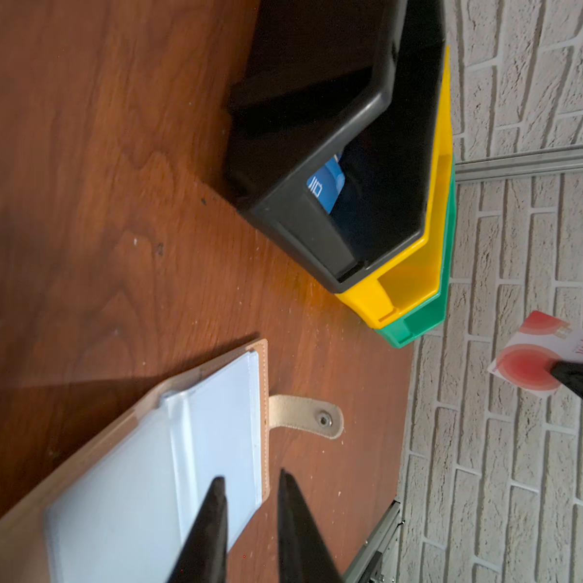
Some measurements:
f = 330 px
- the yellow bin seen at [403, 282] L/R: Right
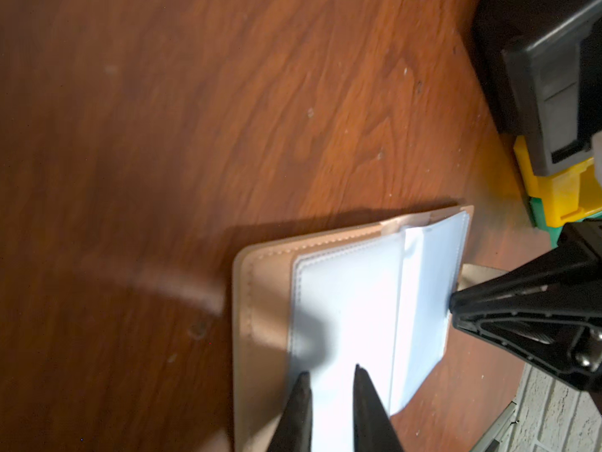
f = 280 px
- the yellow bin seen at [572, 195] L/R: Right
